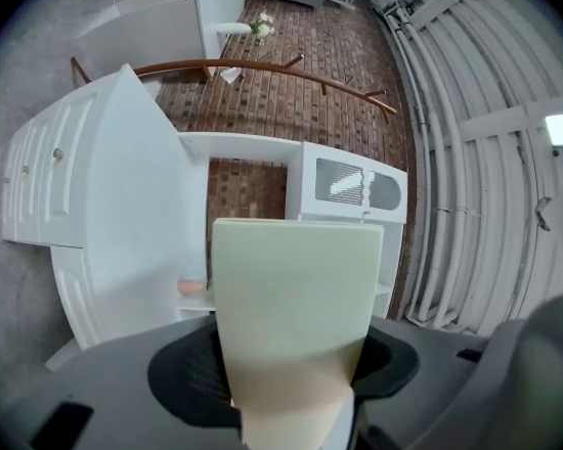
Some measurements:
**Question:** Compare the depth of the surface at 188,153 and the surface at 372,149; which is closer to the camera?
A. the surface at 372,149 B. the surface at 188,153
**Answer:** B

**Question:** Which of these two is further from the camera: the surface at 199,204, the surface at 182,134?
A. the surface at 182,134 B. the surface at 199,204
**Answer:** B

**Question:** Which is farther from the spot the photo was taken from, the surface at 200,251 or the surface at 418,284?
A. the surface at 418,284 B. the surface at 200,251
**Answer:** A

**Question:** How much distance lies between the surface at 372,149 and the surface at 199,204, point to point?
A. 1269 millimetres B. 619 millimetres C. 2604 millimetres
**Answer:** A

**Question:** How far is the surface at 302,201 from me, looking through this camera?
A. 616 millimetres B. 306 millimetres
**Answer:** A

**Question:** Measure the surface at 418,284 to the surface at 200,251, straight line.
A. 1794 millimetres B. 3229 millimetres
**Answer:** A

